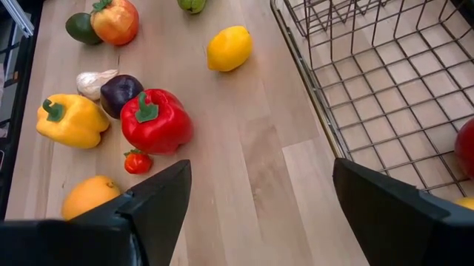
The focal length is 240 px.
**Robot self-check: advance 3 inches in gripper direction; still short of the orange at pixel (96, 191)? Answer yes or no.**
Yes

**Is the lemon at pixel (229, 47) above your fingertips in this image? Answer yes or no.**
Yes

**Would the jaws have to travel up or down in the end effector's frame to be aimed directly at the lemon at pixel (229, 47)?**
Up

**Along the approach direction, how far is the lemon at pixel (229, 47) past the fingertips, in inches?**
9.4 inches

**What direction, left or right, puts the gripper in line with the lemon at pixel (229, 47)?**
Left

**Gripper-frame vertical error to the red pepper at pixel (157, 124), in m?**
Down 0.031 meters

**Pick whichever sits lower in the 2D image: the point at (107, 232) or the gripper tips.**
The point at (107, 232)

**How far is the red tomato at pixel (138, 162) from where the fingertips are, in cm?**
25.5 centimeters

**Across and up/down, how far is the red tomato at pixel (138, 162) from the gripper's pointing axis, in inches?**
Left 5.6 inches / down 3.7 inches

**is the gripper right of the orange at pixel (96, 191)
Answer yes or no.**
Yes

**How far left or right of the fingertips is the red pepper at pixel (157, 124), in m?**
Left 0.102 meters

